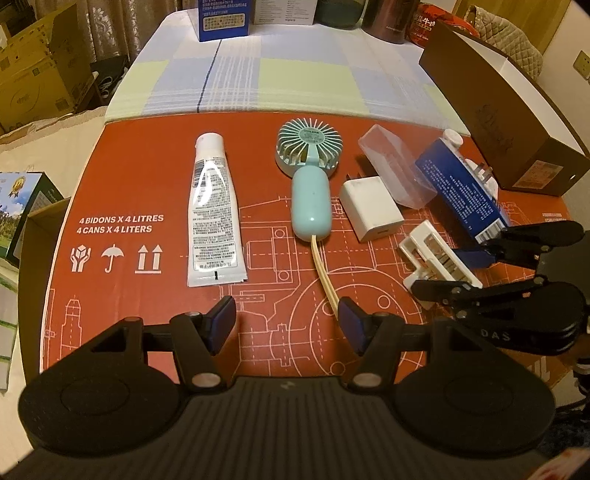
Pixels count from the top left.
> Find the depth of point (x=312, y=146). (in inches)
The depth is 9.5 inches.
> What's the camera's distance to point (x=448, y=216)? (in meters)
Somewhere near 0.267 meters.
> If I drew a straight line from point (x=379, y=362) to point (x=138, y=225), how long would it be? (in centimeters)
That's roughly 22.3 centimeters.
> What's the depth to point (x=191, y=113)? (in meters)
0.298 meters.
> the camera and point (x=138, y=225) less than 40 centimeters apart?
yes
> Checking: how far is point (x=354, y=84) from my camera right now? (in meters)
The camera is 0.365 meters from point (x=354, y=84).
